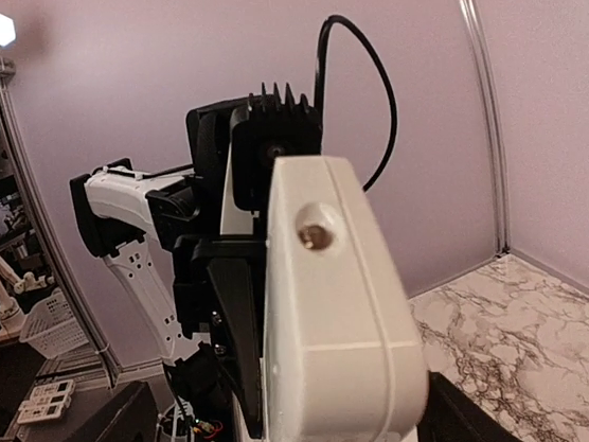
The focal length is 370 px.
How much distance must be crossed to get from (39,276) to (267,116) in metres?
1.254

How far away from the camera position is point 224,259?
0.544 ft

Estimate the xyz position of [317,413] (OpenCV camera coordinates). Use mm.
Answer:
(4, 31, 53)

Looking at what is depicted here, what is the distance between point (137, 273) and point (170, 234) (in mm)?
232

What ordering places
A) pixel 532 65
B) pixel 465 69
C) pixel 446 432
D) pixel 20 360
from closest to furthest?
pixel 446 432 → pixel 532 65 → pixel 465 69 → pixel 20 360

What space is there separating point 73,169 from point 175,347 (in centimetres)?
41.0

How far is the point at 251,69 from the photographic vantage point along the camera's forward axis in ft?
2.141

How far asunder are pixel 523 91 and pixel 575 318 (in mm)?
479

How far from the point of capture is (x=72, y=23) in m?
0.551

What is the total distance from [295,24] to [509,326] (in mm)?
704

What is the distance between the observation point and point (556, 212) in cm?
66.2

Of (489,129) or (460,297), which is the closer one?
(460,297)

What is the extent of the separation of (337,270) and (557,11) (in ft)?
2.471

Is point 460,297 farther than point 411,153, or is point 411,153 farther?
point 411,153

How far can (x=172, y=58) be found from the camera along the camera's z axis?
2.023 feet

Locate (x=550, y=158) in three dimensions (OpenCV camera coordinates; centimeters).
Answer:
(54.8, -13.1, 64.3)

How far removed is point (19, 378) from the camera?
78.69 inches

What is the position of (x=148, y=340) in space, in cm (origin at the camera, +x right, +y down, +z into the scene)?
(-32.9, 27.3, 75.5)

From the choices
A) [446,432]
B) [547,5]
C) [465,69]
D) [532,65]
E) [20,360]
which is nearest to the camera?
[446,432]

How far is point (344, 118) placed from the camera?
71.3 centimetres

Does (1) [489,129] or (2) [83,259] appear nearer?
(2) [83,259]

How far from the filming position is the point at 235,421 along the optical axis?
544 mm

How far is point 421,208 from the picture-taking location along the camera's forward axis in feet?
2.631
